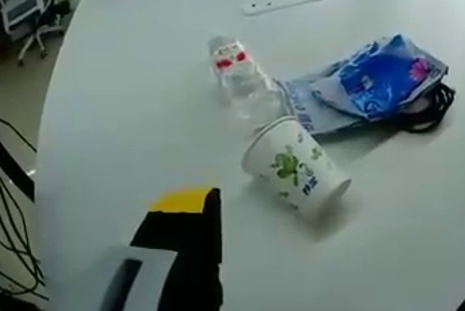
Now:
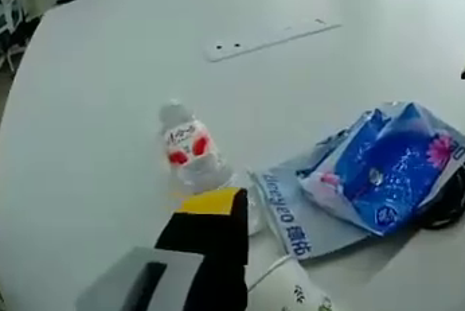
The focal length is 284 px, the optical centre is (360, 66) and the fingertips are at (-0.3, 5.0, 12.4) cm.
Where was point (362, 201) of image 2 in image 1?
[356, 96]
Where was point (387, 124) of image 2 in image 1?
[379, 49]
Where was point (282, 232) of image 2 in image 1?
[295, 114]
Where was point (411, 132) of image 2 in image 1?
[398, 55]
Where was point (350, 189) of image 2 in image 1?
[347, 84]
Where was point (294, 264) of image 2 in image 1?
[301, 124]
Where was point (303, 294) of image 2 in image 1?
[303, 138]
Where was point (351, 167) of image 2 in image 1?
[349, 72]
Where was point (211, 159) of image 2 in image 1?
[250, 67]
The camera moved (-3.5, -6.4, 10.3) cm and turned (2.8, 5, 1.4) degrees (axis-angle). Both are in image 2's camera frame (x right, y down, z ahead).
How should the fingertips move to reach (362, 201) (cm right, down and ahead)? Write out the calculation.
Same point in image 1: (356, 96)
Lens distortion: too large to triangulate
Depth ≈ 22.2 cm
Right of the camera ≈ 0.2 cm
Down from the camera ≈ 11.5 cm
Offset = (right, down, depth) - fingertips = (0.2, 11.5, 22.2) - (-0.3, 5.0, 12.4) = (0.5, 6.5, 9.8) cm
If I closed now, would that point be between the fingertips? no
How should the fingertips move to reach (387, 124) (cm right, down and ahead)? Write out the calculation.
Same point in image 1: (379, 49)
Lens distortion: small
Without the rotation = (379, 49) rotated by (-2.8, -5, -1.4) degrees = (354, 63)
Disparity in y = 63 - 124 = -61 px
Pixels from centre = 63 - 66 = -3 px
Depth = (focal length * move down - pixels from centre * move ahead) / disparity = (284 * (-6.4) - (-3) * 10.3) / (-61) = (-1817.6 - (-30.9)) / (-61) = -1786.7 / (-61) = 29.3 cm
Right of the camera = (x - centre x) * depth / focal length = (387 - 360) * 29.3 / 284 = 2.8 cm
Down from the camera = (y - centre y) * depth / focal length = (124 - 66) * 29.3 / 284 = 6.0 cm
Offset = (right, down, depth) - fingertips = (2.8, 6.0, 29.3) - (-0.3, 5.0, 12.4) = (3.1, 1.0, 16.9) cm
If I closed now, would that point be between the fingertips? no
